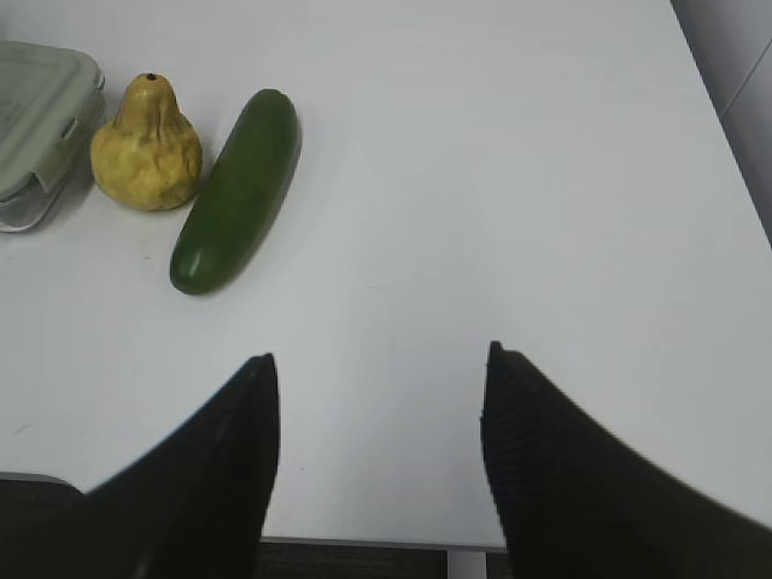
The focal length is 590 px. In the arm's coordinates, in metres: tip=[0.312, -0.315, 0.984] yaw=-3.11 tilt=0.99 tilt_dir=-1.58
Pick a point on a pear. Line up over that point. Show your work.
Pear: at (145, 145)
Spot straight below the gripper: (350, 545)
Gap right in the image ≈ -0.134 m
Gap up in the image ≈ 0.224 m
Image right, in the arm's axes = (cos(yaw), sin(yaw)) = (cos(-3.11), sin(-3.11)) = (-1.000, -0.032)
Image up, in the arm's axes = (-sin(yaw), cos(yaw)) = (0.032, -1.000)
Move = gap right × image right + gap up × image up = -0.134 × (-1.000, -0.032) + 0.224 × (0.032, -1.000) = (0.141, -0.220) m
Target = tip + move = (0.312, -0.315) + (0.141, -0.220) = (0.453, -0.535) m
Length of the move = √(0.141² + (-0.220)²) = 0.261 m
Lined up to begin with (within 0.02 m)? 0.261 ≥ 0.02, so no
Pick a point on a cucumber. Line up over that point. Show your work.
Cucumber: at (235, 191)
Spot straight below the gripper: (350, 545)
Gap right in the image ≈ -0.079 m
Gap up in the image ≈ 0.206 m
Image right, in the arm's axes = (cos(yaw), sin(yaw)) = (cos(-3.11), sin(-3.11)) = (-1.000, -0.032)
Image up, in the arm's axes = (-sin(yaw), cos(yaw)) = (0.032, -1.000)
Move = gap right × image right + gap up × image up = -0.079 × (-1.000, -0.032) + 0.206 × (0.032, -1.000) = (0.086, -0.203) m
Target = tip + move = (0.312, -0.315) + (0.086, -0.203) = (0.398, -0.518) m
Length of the move = √(0.086² + (-0.203)²) = 0.220 m
Lined up to begin with (within 0.02 m)? 0.220 ≥ 0.02, so no
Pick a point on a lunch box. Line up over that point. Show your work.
Lunch box: at (37, 113)
Spot straight below the gripper: (350, 545)
Gap right in the image ≈ -0.205 m
Gap up in the image ≈ 0.248 m
Image right, in the arm's axes = (cos(yaw), sin(yaw)) = (cos(-3.11), sin(-3.11)) = (-1.000, -0.032)
Image up, in the arm's axes = (-sin(yaw), cos(yaw)) = (0.032, -1.000)
Move = gap right × image right + gap up × image up = -0.205 × (-1.000, -0.032) + 0.248 × (0.032, -1.000) = (0.213, -0.241) m
Target = tip + move = (0.312, -0.315) + (0.213, -0.241) = (0.525, -0.556) m
Length of the move = √(0.213² + (-0.241)²) = 0.322 m
Lined up to begin with (within 0.02 m)? 0.322 ≥ 0.02, so no
